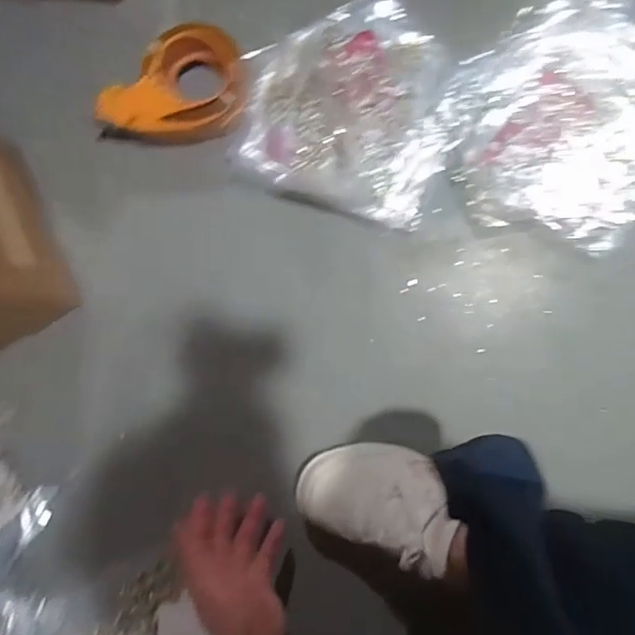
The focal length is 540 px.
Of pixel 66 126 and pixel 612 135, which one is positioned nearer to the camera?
pixel 612 135

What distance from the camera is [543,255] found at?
0.57m

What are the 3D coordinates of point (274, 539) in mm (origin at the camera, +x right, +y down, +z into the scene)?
(-39, 210, 565)

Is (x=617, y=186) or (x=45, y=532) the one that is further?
(x=45, y=532)

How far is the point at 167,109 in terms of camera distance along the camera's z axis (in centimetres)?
55.5

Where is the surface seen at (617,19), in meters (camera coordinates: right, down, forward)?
(0.316, -0.314, 0.509)

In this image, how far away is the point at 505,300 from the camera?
23.25 inches

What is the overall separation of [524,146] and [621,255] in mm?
169

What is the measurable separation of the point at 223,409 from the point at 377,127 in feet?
1.13

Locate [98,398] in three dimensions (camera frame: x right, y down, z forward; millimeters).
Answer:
(-240, 84, 640)

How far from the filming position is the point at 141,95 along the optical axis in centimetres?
54.9

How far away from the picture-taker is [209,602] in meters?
0.46

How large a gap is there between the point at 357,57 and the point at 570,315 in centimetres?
37.0

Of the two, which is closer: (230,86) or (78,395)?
(230,86)

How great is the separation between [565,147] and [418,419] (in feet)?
1.07

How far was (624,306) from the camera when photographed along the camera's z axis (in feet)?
1.94

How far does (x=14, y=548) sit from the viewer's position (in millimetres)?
608

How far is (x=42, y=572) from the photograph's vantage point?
617 millimetres

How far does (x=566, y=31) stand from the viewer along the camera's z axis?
52.0 cm

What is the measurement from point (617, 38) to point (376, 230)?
32.5 centimetres

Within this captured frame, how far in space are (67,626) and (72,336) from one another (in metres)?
0.29
